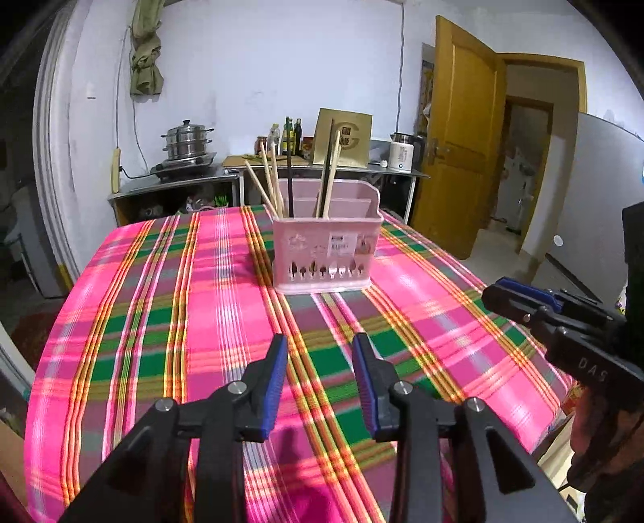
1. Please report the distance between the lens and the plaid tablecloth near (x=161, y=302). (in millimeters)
305 millimeters
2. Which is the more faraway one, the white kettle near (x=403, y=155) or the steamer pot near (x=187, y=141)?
The white kettle
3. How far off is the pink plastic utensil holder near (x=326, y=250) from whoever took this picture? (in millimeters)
324 millimeters
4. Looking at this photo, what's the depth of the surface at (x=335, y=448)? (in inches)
6.9 inches
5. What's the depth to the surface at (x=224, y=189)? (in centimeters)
116.9 centimeters
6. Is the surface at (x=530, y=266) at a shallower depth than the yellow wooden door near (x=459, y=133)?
No
